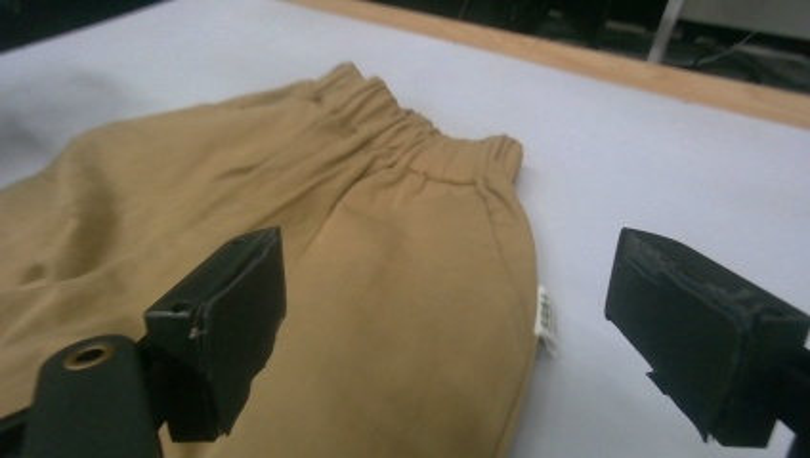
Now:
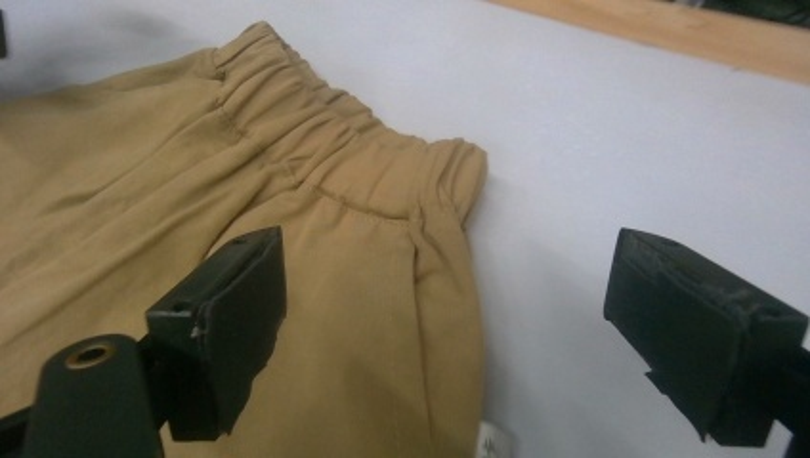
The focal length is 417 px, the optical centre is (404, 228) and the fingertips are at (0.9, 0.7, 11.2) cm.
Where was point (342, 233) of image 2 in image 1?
[427, 196]
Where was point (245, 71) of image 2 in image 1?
[353, 90]
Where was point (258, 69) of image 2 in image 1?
[365, 88]
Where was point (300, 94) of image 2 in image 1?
[391, 106]
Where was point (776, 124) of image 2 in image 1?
[715, 136]
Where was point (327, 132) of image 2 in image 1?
[410, 132]
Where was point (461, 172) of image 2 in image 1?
[508, 153]
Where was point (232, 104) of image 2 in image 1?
[348, 110]
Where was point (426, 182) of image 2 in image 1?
[486, 158]
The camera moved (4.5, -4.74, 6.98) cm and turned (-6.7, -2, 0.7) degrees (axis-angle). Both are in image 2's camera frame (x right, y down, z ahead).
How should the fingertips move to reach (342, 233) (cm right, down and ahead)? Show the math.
Same point in image 1: (427, 196)
Lens distortion: small
With the camera's turn undone = (427, 196) rotated by (6.7, 2, -0.7) degrees = (441, 146)
Shift in x = 441 - 342 = 99 px
Pixels from centre = 441 - 404 = 37 px
Depth = (focal length · move right - pixels from centre · move ahead) / shift = (417 · 4.5 - 37 · 6.98) / 99 = (1876.5 - 258.26) / 99 = 1618.24 / 99 = 16.3 cm
Right of the camera = (x - centre x) · depth / focal length = (342 - 404) · 16.3 / 417 = -2.4 cm
Down from the camera = (y - centre y) · depth / focal length = (233 - 228) · 16.3 / 417 = 0.2 cm
Offset = (right, down, depth) - fingertips = (-2.4, 0.2, 16.3) - (0.9, 0.7, 11.2) = (-3.3, -0.5, 5.1) cm
Between the fingers? no
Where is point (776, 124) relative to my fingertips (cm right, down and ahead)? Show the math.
Same point in image 1: (715, 136)
Lens distortion: small
With the camera's turn undone = (715, 136) rotated by (6.7, 2, -0.7) degrees = (748, 76)
Shift in y = 76 - 124 = -48 px
Pixels from centre = 76 - 228 = -152 px
Depth = (focal length · move down - pixels from centre · move ahead) / shift = (417 · (-4.74) - (-152) · 6.98) / (-48) = (-1976.58 - (-1060.96)) / (-48) = -915.62 / (-48) = 19.1 cm
Right of the camera ≈ 17.2 cm
Down from the camera ≈ -4.8 cm
Offset = (right, down, depth) - fingertips = (17.2, -4.8, 19.1) - (0.9, 0.7, 11.2) = (16.3, -5.5, 7.9) cm
Between the fingers? no
